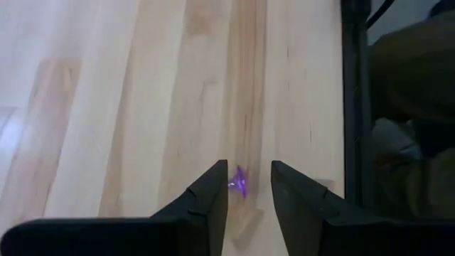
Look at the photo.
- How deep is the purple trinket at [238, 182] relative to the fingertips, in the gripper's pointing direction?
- 0.056 m from the fingertips.
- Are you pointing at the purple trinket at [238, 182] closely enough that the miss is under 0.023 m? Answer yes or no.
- no
